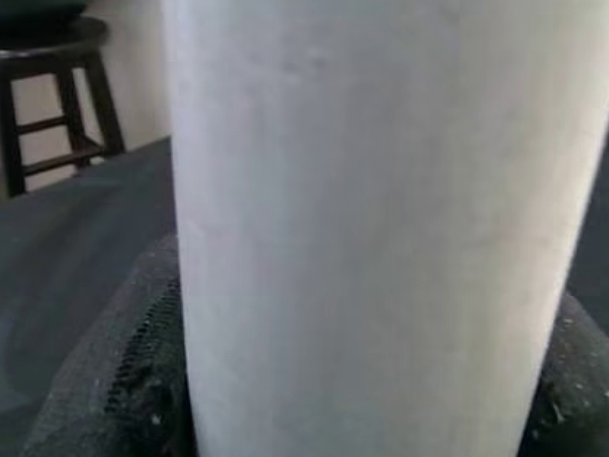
range to point (15, 393) - 25.8 cm
depth reading for point (18, 246) - 33.2 cm
point (191, 394) z-depth - 6.4 cm
estimated depth of point (442, 324) - 5.4 cm
depth of point (199, 309) - 5.7 cm
viewer distance to point (391, 306) - 5.3 cm
Distance (point (199, 309), point (467, 158)) - 2.8 cm
